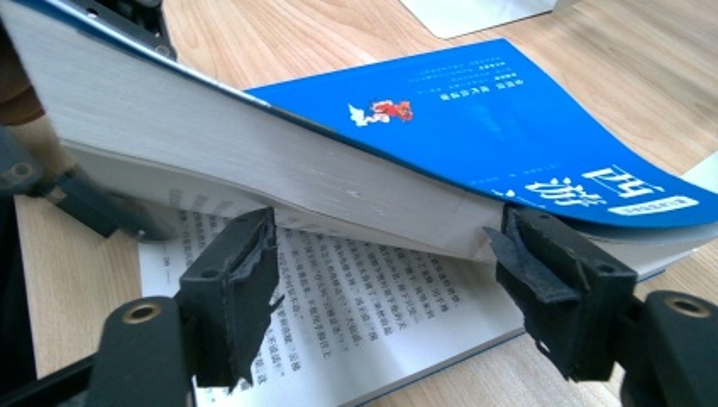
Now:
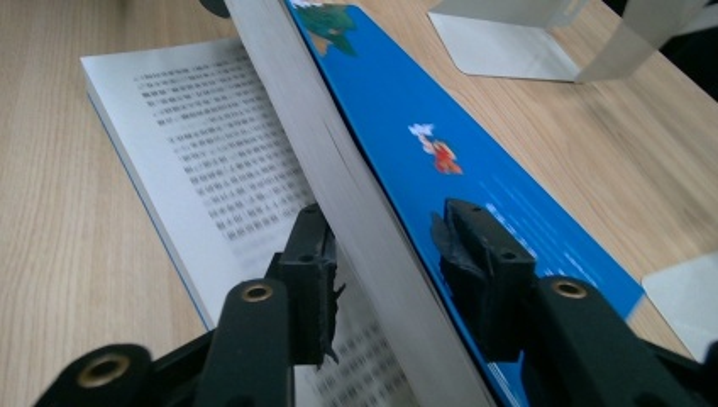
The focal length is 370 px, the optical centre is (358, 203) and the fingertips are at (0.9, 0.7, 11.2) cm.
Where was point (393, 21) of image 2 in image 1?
[361, 9]
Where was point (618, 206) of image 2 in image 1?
[628, 121]
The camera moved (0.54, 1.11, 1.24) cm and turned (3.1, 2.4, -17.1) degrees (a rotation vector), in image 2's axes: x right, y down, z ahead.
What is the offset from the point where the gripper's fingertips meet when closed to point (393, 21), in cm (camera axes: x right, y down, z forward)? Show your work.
Match in image 1: (361, 9)
Lens distortion: small
With the camera's turn undone = (361, 9) rotated by (-3.1, -2.4, 17.1) degrees = (398, 41)
Parallax in y = 41 − 21 = 20 px
Pixels from centre = 41 − 203 = -162 px
Depth = (focal length × move down − pixels from centre × move ahead) / parallax = (370 × 1.11 − (-162) × 1.24) / 20 = (410.7 − (-200.88)) / 20 = 611.58 / 20 = 30.6 cm
Right of the camera = (x − centre x) × depth / focal length = (393 − 358) × 30.6 / 370 = 2.9 cm
Down from the camera = (y − centre y) × depth / focal length = (21 − 203) × 30.6 / 370 = -15.1 cm
Offset = (right, down, depth) − fingertips = (2.9, -15.1, 30.6) − (0.9, 0.7, 11.2) = (2.0, -15.8, 19.4) cm
Between the fingers? no
